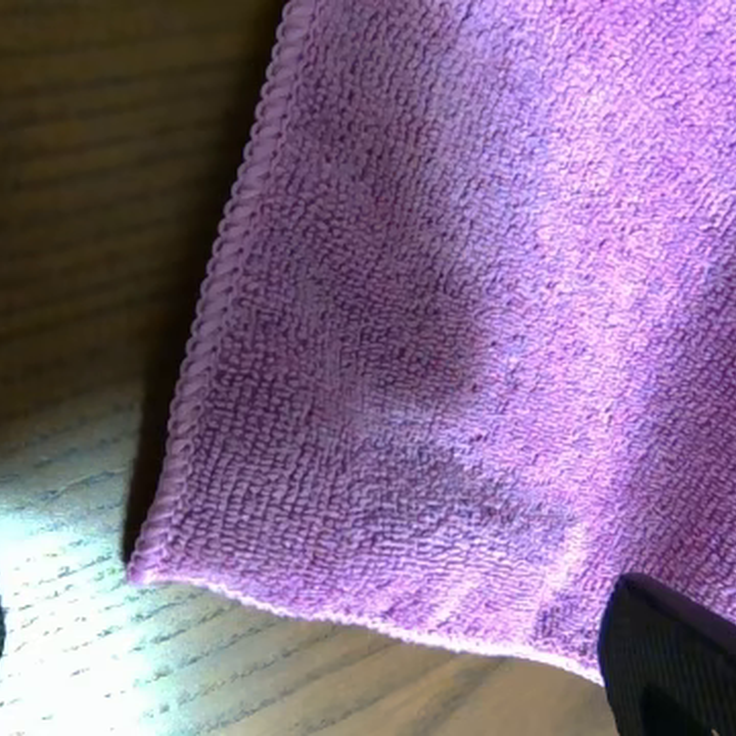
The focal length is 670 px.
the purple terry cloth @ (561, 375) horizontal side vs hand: right
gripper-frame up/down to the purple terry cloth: up 0.4 inches
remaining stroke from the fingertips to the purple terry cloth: 2.0 inches
